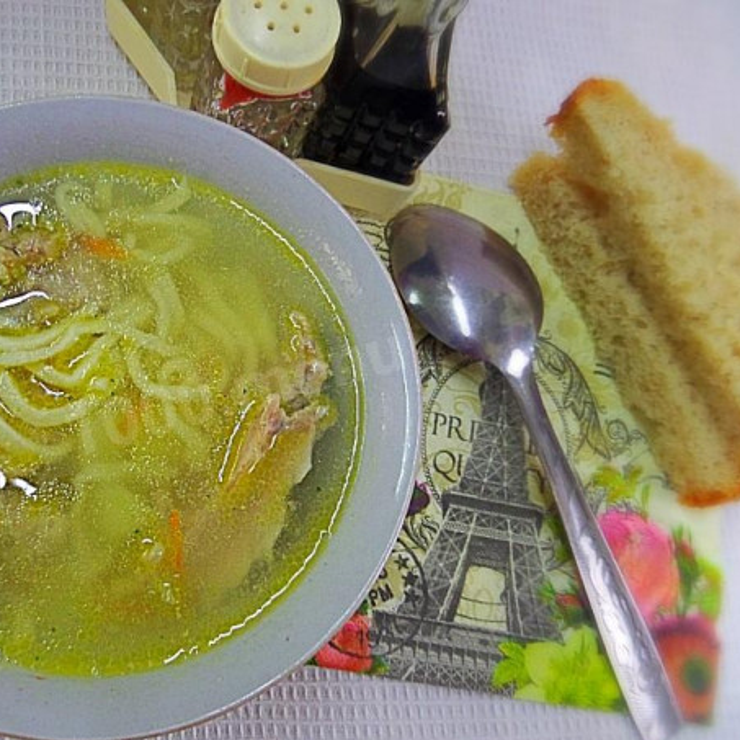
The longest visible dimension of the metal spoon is 0.18 metres.
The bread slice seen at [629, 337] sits 0.38 metres from the camera.
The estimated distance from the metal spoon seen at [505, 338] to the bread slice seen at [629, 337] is 0.05 metres.
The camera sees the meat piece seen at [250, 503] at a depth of 0.33 metres.
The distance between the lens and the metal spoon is 0.37 metres.
